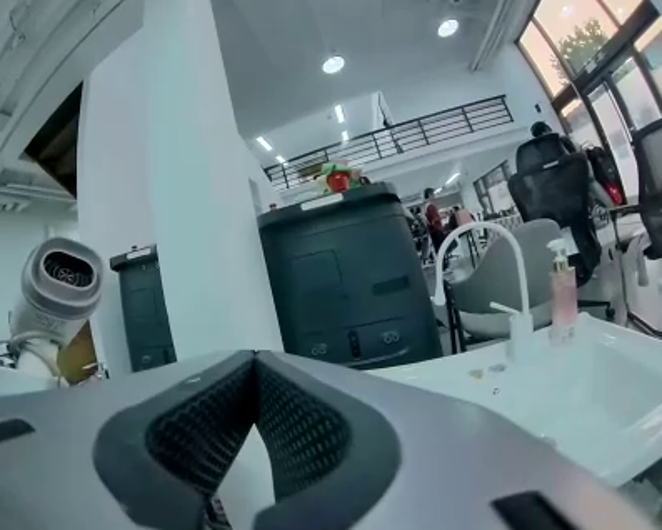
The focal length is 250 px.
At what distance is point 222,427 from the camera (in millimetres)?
84

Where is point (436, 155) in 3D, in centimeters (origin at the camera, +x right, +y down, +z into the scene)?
(287.6, -274.0, 631.2)

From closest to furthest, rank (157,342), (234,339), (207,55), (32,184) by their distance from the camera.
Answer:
(234,339), (207,55), (157,342), (32,184)

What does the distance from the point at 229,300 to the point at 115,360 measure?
1007 mm

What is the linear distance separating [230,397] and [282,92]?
6411mm

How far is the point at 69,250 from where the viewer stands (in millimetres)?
123

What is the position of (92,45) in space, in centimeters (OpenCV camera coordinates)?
(-139.1, -135.0, 72.0)

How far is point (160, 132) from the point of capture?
0.573m

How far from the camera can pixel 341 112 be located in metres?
5.985

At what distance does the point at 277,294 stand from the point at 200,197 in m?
0.431

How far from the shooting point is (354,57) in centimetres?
459.2

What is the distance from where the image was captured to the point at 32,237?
1.890 meters

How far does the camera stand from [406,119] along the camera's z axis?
6226mm

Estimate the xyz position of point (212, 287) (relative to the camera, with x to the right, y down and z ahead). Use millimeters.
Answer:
(-286, 62, 574)

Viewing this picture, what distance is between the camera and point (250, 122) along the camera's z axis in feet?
18.026

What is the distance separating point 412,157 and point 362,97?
6.686 feet

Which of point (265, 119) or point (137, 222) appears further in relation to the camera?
point (265, 119)

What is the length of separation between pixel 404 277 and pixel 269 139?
6.501 metres

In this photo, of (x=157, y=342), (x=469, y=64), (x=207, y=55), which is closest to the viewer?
(x=207, y=55)

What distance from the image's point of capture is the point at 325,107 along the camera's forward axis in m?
5.792

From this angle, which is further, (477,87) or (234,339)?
(477,87)

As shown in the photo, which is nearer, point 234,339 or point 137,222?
point 234,339

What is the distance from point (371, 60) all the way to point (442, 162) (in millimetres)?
3144
